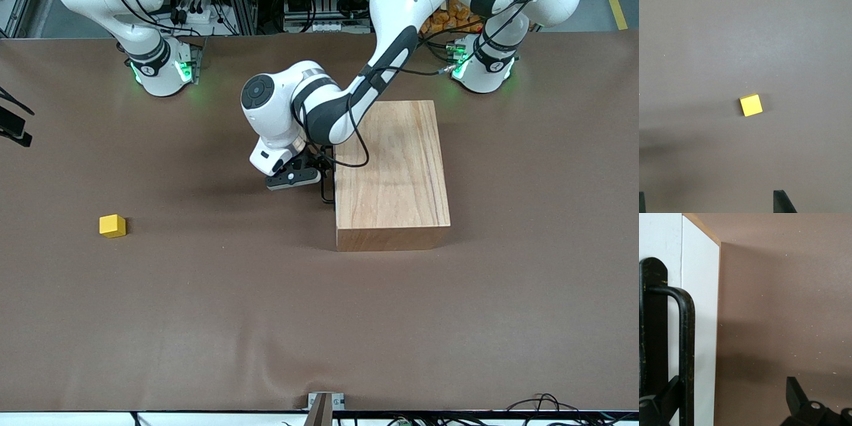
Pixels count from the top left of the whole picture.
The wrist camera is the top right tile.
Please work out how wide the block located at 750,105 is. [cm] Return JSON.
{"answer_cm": 5.2}

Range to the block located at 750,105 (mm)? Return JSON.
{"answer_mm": 595}

